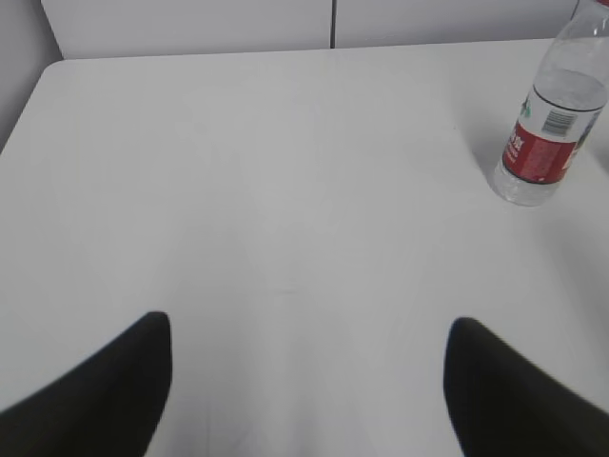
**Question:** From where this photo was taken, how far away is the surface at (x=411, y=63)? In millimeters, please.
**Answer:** around 705 millimetres

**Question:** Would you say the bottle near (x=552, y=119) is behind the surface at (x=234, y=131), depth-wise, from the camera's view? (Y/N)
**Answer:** N

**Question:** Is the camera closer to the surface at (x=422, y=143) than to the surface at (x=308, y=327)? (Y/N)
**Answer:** N

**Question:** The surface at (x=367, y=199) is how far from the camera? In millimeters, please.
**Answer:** around 507 millimetres

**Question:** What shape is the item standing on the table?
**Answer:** It is roughly cylindrical and narrows towards the top.

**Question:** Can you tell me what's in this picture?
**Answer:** A clear plastic bottle with a red and white label stands near the upper right of a mostly empty white surface, with two dark gripper fingers at the bottom edge.

